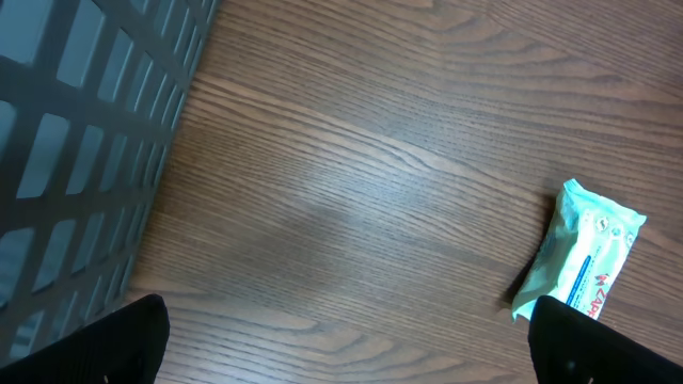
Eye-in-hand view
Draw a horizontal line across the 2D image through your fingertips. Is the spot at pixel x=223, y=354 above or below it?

below

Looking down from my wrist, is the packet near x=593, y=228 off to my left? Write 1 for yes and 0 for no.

0

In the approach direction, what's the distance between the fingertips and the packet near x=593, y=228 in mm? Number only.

163

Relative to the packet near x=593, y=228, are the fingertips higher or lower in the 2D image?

lower

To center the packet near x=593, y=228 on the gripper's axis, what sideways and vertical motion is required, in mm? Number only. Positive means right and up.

(200, -74)

